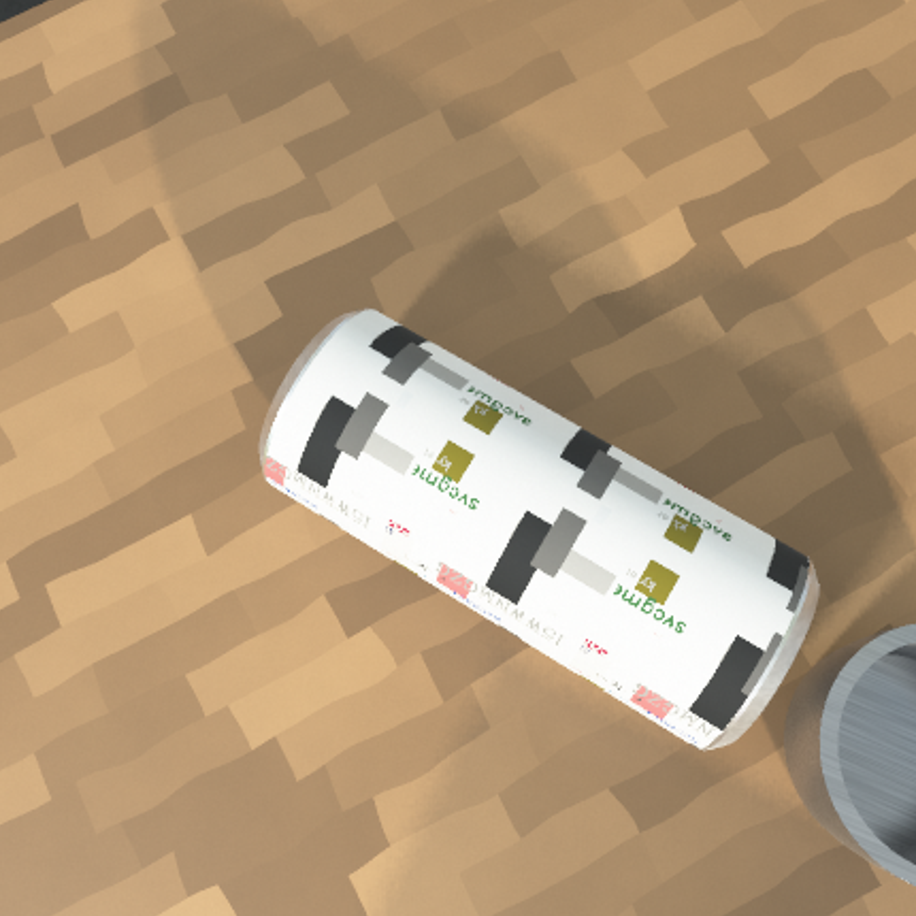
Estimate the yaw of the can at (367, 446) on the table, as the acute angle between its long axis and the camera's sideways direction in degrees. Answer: Roughly 31 degrees.
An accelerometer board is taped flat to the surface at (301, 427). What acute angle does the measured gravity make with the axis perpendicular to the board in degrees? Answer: Roughly 29 degrees.
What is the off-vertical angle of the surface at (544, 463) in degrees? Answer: Roughly 70 degrees.
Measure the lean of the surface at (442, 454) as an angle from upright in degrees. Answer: Roughly 86 degrees.
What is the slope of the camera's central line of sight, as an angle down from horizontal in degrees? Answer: Roughly 77 degrees.
